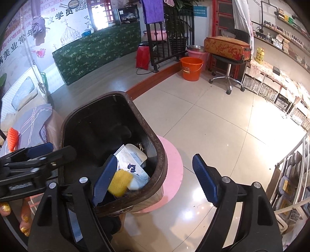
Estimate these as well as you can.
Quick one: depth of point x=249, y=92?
Point x=249, y=92 sits about 117.7 cm away.

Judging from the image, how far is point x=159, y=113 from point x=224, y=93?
81.8 cm or so.

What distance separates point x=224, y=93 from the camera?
Point x=224, y=93 sits about 119.3 cm away.

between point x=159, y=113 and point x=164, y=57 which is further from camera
Probably point x=164, y=57.

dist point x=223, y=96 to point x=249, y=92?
It's about 49.4 cm.

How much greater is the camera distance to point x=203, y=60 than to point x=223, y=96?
Close to 25.4 cm.

